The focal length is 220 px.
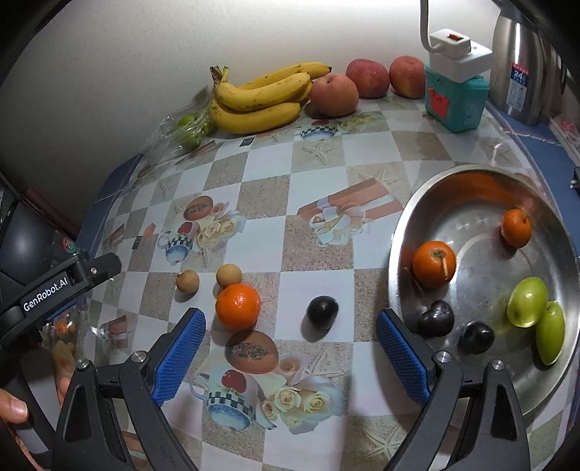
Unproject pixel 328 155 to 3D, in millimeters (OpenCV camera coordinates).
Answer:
(48, -114, 251)

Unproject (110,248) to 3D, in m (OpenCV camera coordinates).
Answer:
(-0.356, -0.002, 0.340)

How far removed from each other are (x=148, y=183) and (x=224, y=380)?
15.88 inches

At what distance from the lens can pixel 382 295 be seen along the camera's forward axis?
168mm

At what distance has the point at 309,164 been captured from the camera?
0.254m

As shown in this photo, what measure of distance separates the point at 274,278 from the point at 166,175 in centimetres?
32.1

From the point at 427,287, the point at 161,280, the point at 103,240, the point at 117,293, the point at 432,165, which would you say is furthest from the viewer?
the point at 103,240

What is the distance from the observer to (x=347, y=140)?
25.5 cm

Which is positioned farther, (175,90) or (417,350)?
(175,90)

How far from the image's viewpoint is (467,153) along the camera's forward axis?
0.192 meters

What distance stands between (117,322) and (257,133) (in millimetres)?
374

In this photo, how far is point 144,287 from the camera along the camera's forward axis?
25.8 cm

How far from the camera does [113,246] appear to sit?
336 millimetres

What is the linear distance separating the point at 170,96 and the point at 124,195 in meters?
0.262

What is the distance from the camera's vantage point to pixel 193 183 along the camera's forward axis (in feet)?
1.038

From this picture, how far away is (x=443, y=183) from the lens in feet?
0.517

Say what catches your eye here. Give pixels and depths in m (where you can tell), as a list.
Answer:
- steel flask [516, 61]
- dark plum [322, 312]: 0.156 m
- metal bowl [431, 203]: 0.162 m

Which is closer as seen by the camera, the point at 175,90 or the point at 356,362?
the point at 356,362
